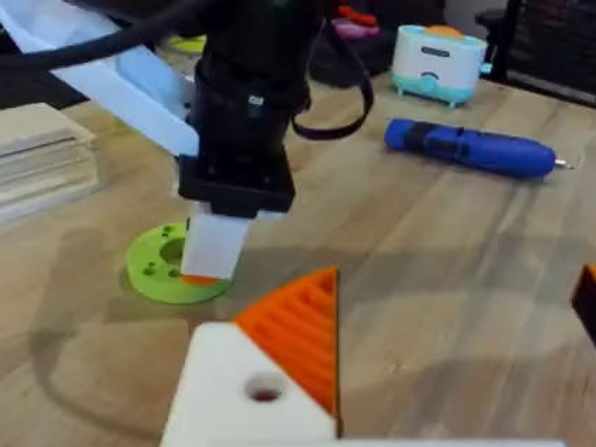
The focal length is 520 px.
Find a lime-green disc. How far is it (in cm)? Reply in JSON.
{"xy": [157, 249], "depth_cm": 41.6}
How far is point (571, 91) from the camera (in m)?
1.631
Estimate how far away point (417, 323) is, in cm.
40.8
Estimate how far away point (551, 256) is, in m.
0.503
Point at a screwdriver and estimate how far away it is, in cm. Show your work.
Pixel: (514, 157)
Endpoints: (474, 167), (482, 133)
Span in the image = sqrt((482 - 474)^2 + (167 - 133)^2) = 35 px
Actual span ≈ 4.1 cm
Depth = focal length * actual span / span in the image = 520 * 4.1 / 35 = 60.9 cm
